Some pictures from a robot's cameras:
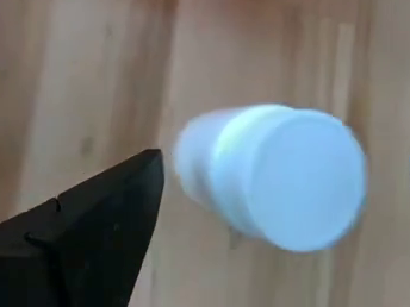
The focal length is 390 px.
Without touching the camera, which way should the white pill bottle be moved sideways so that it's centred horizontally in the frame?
left
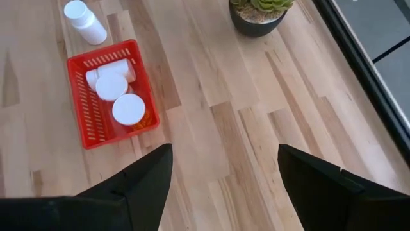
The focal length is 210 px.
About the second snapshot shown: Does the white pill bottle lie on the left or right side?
left
